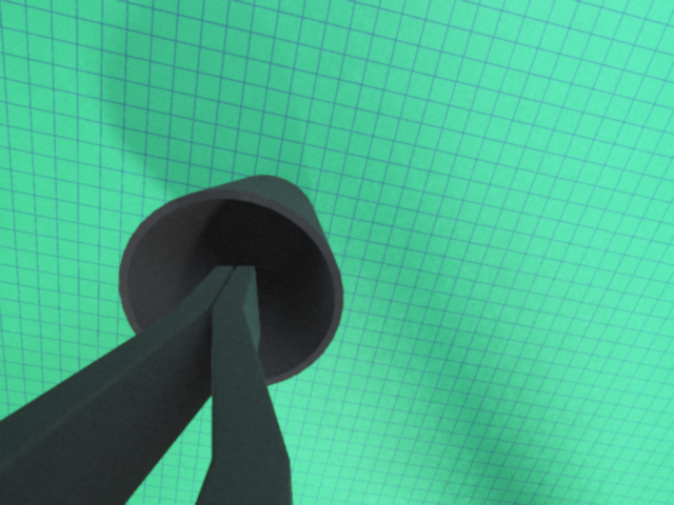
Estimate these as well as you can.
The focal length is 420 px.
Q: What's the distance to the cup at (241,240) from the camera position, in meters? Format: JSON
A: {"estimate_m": 0.22}
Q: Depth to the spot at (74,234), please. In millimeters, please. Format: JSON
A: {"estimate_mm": 224}
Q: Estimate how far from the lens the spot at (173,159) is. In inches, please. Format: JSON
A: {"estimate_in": 8}
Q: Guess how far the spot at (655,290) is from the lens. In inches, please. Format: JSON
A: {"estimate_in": 10}
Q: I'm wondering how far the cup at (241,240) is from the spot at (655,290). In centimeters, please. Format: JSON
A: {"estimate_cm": 24}
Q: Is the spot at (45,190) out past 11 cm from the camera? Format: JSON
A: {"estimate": true}
